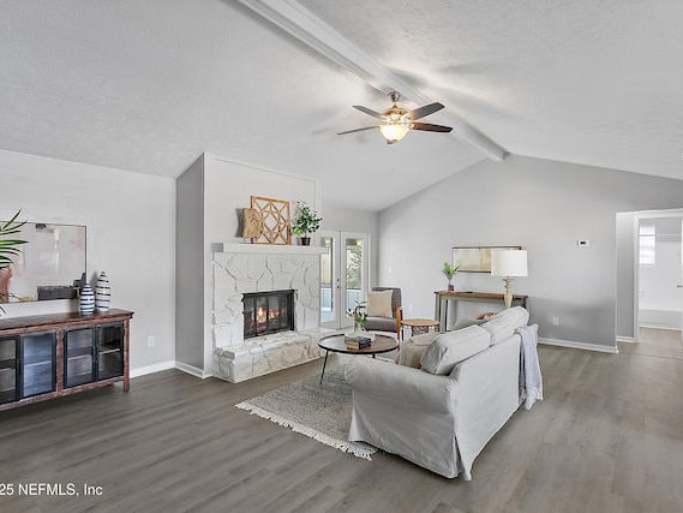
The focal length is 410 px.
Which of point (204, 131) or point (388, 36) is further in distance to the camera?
point (204, 131)

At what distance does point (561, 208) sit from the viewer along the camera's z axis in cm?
604

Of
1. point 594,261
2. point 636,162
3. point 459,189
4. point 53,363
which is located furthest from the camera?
point 459,189

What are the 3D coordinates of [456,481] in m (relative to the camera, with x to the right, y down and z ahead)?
(0.71, 1.38, 2.47)

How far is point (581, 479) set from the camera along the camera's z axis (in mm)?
2454

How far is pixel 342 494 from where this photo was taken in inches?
92.8

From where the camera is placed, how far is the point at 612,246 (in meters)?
5.64

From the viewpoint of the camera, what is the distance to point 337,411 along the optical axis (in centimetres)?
353

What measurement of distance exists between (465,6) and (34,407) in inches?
182

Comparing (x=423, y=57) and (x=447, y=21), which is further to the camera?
(x=423, y=57)

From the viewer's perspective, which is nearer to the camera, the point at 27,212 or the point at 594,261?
the point at 27,212

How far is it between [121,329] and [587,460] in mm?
4162

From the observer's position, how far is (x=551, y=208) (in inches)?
241

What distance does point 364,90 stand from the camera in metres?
3.97

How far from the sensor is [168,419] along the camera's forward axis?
11.4ft

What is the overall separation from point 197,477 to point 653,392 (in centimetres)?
429

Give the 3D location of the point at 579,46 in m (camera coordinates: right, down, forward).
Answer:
(1.30, -1.15, 2.18)

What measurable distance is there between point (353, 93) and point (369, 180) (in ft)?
8.17

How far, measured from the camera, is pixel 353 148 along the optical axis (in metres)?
5.33

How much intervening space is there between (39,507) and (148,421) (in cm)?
114

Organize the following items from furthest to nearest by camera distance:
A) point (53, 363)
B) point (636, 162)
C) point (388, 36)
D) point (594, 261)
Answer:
point (594, 261), point (636, 162), point (53, 363), point (388, 36)

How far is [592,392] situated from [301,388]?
9.62ft

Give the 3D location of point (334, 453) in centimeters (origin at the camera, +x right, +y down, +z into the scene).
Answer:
(-5, 137, 283)
